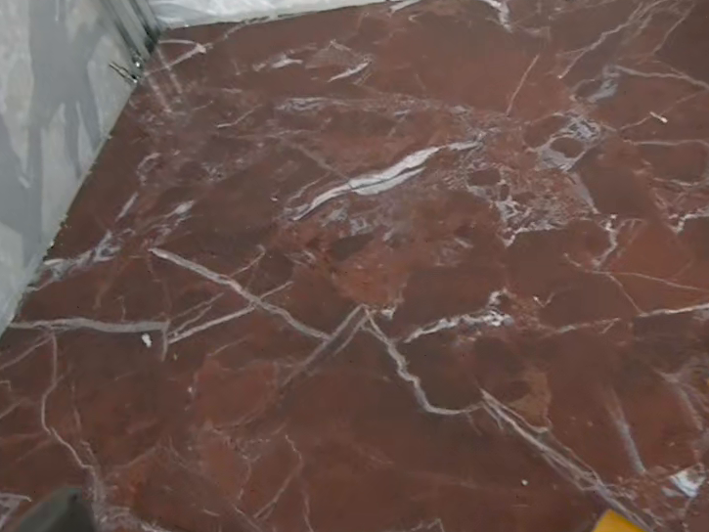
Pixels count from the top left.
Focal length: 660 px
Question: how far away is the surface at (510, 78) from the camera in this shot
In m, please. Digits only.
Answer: 0.435

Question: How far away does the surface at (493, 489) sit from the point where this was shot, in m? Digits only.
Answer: 0.298

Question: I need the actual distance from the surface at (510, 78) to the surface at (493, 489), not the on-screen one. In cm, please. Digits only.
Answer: 25.5

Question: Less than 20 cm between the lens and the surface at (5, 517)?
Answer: No

